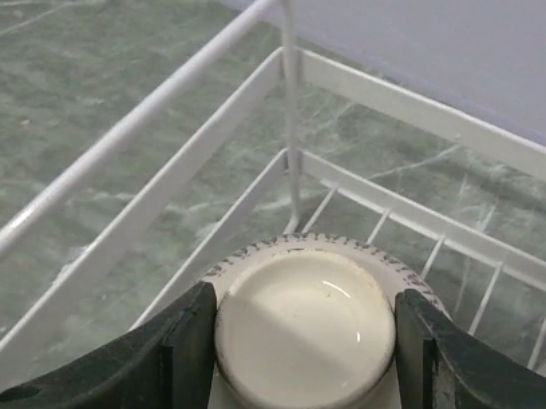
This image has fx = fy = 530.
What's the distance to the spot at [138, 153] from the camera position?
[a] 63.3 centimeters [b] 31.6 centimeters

b

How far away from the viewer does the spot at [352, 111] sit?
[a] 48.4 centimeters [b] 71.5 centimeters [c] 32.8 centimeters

c

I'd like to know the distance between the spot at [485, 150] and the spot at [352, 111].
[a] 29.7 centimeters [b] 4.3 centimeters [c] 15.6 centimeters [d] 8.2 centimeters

c

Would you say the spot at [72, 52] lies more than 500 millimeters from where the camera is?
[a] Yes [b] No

b

